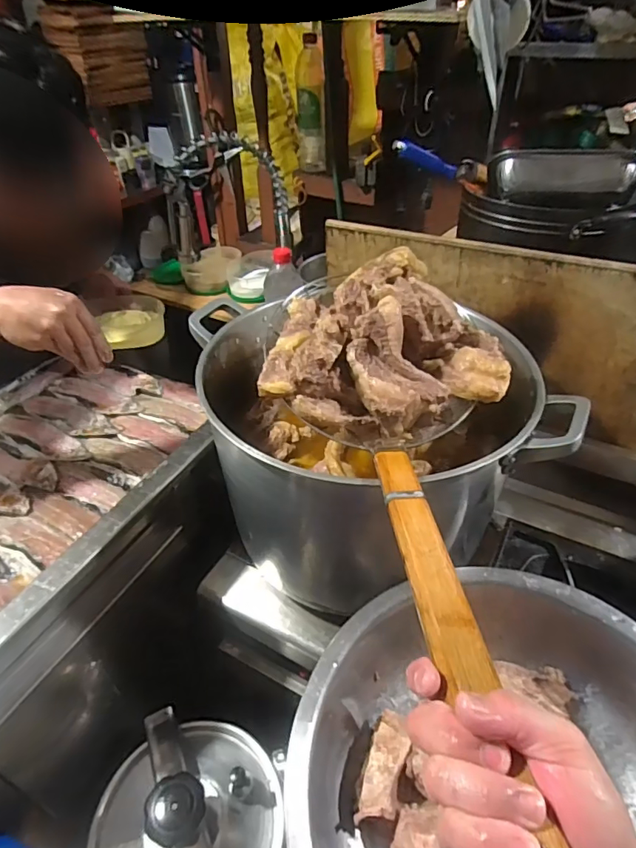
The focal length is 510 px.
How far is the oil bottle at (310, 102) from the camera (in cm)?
117.1
